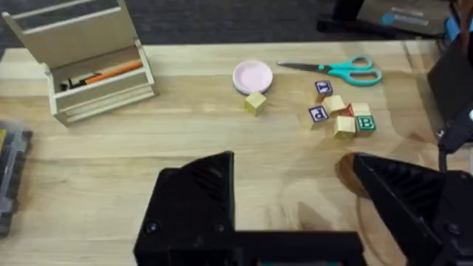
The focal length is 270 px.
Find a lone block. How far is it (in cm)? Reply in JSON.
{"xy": [255, 101], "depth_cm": 49.9}
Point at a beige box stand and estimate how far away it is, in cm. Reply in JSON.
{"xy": [80, 59], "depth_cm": 53.6}
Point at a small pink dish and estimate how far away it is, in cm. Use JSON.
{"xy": [253, 75], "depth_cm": 55.9}
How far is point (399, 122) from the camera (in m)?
0.51
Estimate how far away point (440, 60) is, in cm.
47.1
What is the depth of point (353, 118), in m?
0.48
